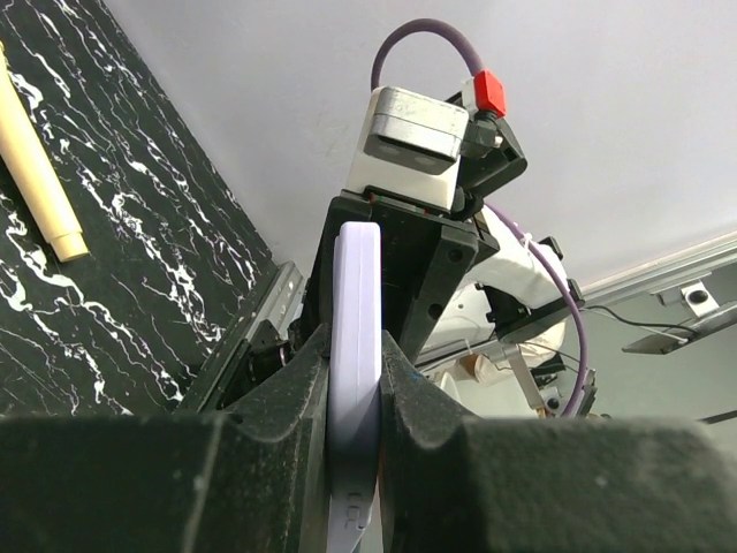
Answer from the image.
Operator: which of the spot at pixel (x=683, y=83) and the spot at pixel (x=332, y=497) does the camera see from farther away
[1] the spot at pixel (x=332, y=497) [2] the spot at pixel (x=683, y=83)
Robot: [2]
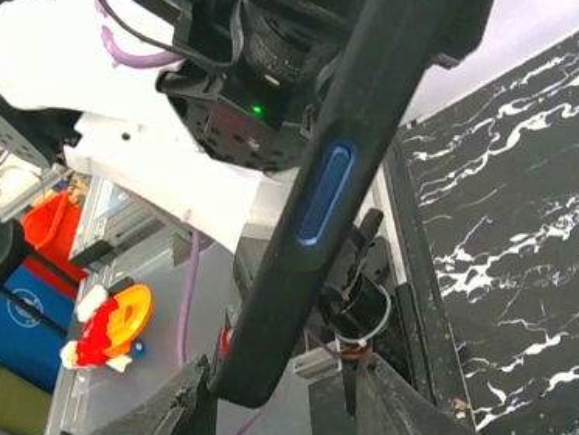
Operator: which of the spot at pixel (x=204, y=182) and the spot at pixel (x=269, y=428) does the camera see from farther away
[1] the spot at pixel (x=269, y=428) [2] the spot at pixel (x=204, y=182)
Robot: [1]
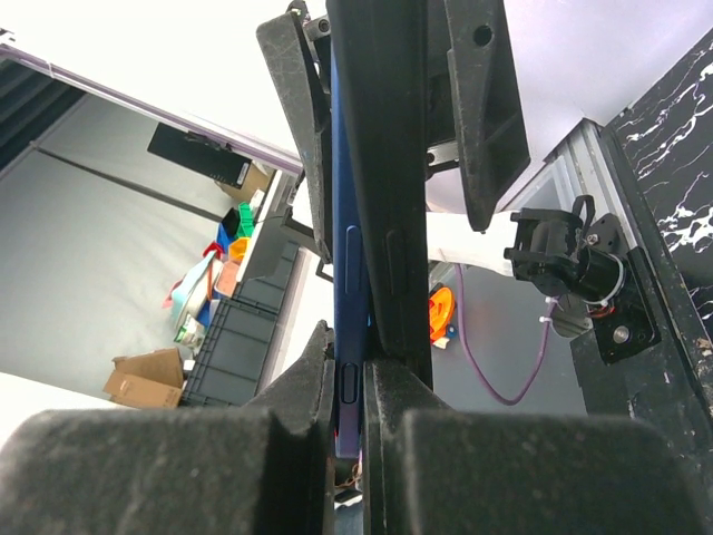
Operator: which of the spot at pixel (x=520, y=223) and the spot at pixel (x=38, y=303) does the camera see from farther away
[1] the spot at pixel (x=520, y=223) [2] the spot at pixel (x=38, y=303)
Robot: [2]
